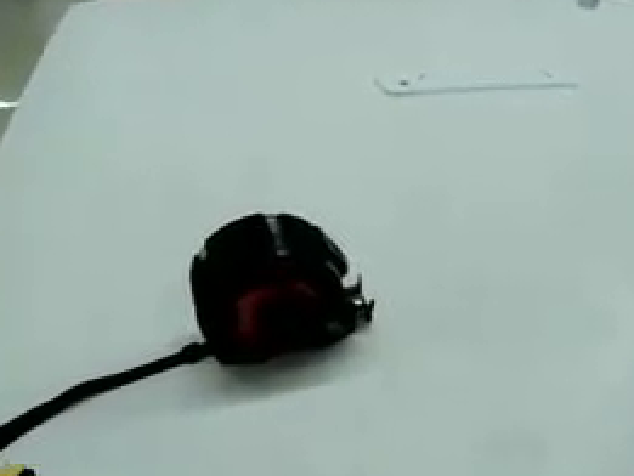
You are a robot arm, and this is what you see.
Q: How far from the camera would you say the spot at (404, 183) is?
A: 44.6 cm.
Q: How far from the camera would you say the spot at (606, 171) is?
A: 48.3 cm.
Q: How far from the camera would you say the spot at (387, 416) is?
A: 28.1 cm.
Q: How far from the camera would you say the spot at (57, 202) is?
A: 41.3 cm.
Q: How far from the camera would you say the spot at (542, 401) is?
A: 28.5 cm.
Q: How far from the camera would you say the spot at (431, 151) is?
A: 48.9 cm.
